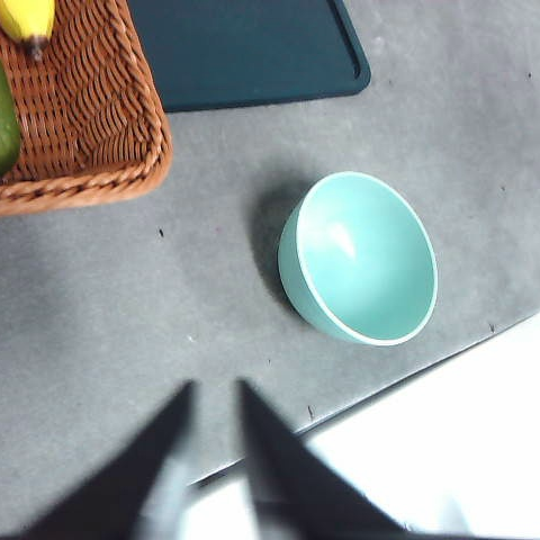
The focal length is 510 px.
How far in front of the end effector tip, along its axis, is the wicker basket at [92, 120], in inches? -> About 8.5 in
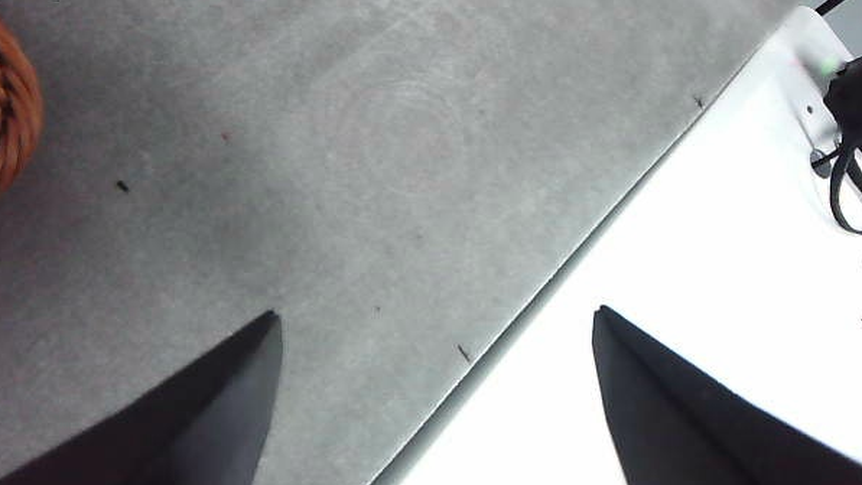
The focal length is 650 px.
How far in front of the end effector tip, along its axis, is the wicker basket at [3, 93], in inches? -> About 3.0 in
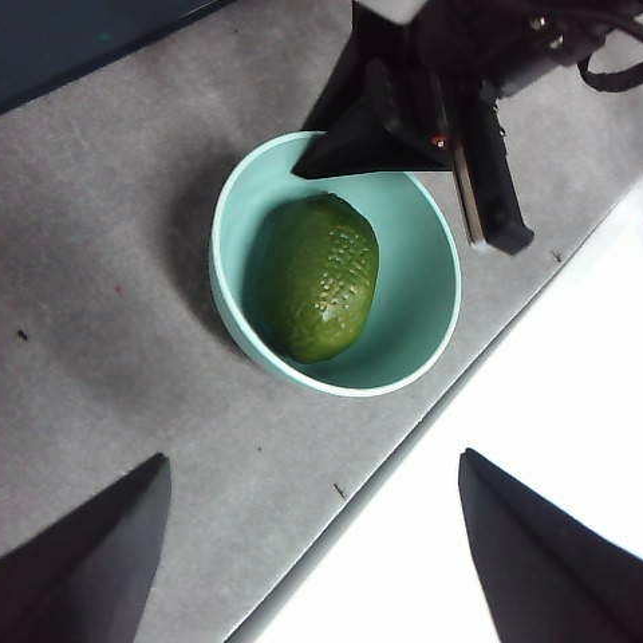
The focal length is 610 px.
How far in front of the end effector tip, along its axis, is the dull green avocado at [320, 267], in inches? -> About 5.7 in
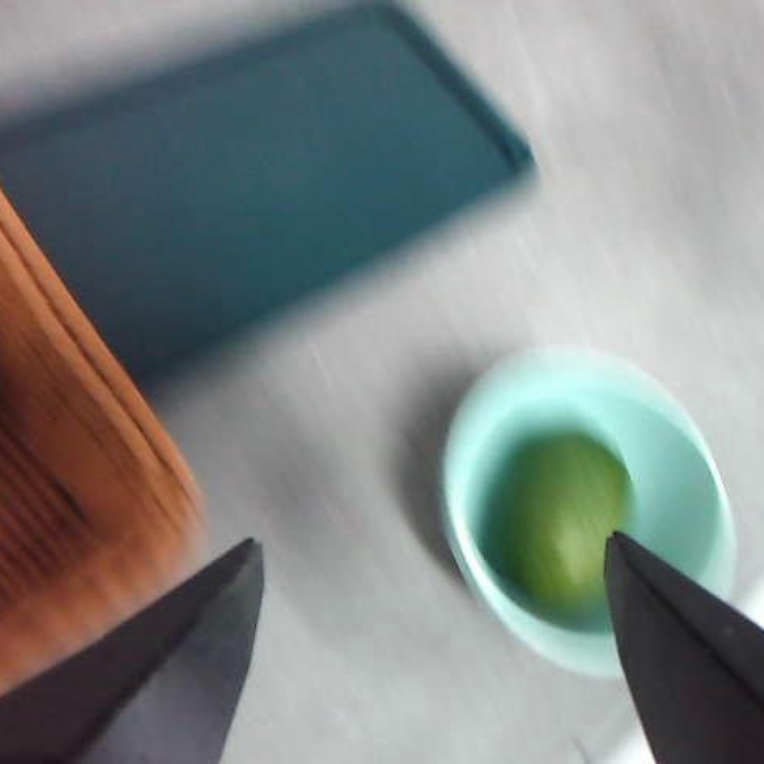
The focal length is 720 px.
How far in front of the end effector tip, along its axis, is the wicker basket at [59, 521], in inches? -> About 5.2 in
